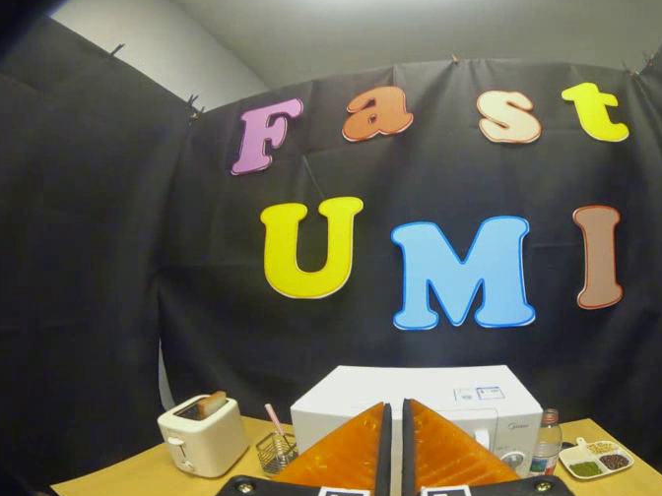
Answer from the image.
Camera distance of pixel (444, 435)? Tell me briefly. It's 9.4 cm away.
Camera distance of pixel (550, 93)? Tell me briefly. It's 73.8 cm away.
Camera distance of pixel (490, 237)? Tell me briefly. It's 69.4 cm away.
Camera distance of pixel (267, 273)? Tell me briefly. It's 89.8 cm away.
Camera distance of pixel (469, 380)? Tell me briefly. It's 52.5 cm away.
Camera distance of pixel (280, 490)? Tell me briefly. It's 6.1 cm away.
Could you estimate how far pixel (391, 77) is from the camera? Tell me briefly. Roughly 96.9 cm from the viewpoint.
